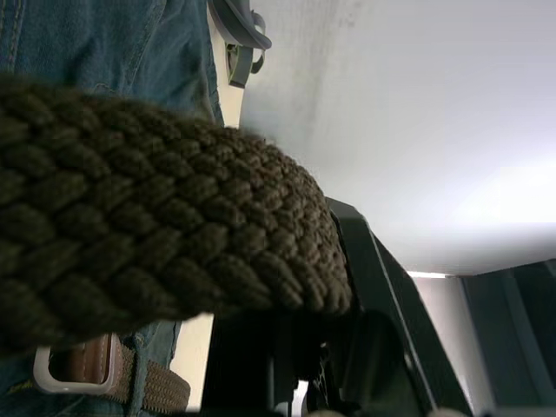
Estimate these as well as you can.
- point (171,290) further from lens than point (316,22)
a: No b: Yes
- a
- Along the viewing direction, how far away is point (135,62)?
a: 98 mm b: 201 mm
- b
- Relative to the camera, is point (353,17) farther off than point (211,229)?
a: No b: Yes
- b
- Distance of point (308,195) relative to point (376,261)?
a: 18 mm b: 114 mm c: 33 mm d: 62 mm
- a
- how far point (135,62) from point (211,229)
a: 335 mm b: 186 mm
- b
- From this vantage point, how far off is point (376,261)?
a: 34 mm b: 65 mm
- b
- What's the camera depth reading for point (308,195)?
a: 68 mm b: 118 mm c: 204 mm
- a
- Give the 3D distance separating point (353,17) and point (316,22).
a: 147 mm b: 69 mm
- b
